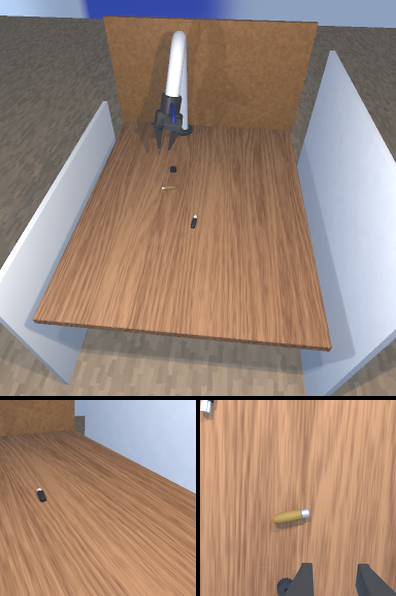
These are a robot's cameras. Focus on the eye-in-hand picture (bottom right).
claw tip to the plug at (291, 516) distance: 191 millimetres
